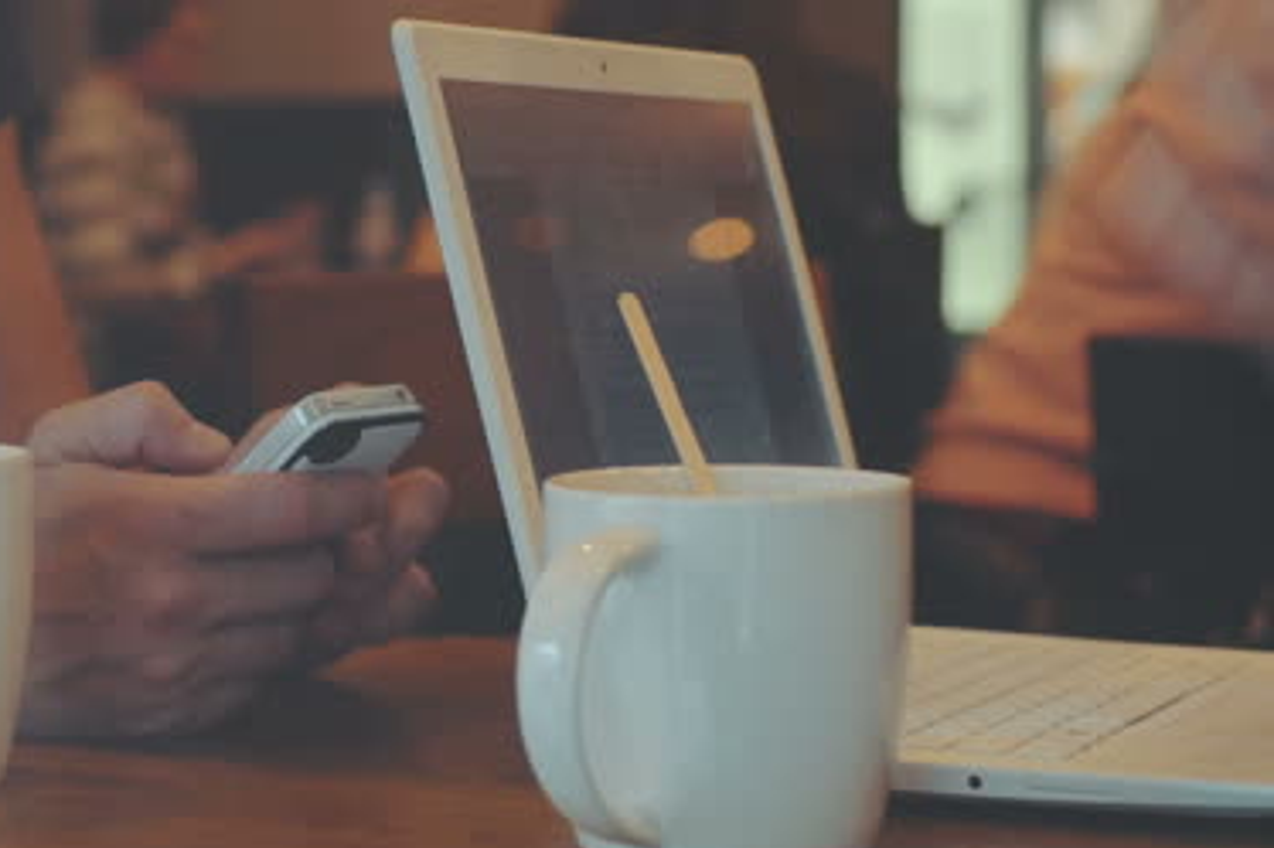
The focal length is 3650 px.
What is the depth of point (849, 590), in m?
0.963
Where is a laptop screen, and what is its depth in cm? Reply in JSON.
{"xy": [652, 243], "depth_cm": 120.4}
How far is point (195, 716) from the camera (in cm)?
115.9
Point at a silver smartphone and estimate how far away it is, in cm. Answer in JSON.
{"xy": [338, 430], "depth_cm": 112.7}
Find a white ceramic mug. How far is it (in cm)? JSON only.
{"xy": [720, 662], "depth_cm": 95.4}
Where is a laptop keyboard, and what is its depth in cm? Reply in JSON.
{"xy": [1040, 693], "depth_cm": 117.2}
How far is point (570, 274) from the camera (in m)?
1.153
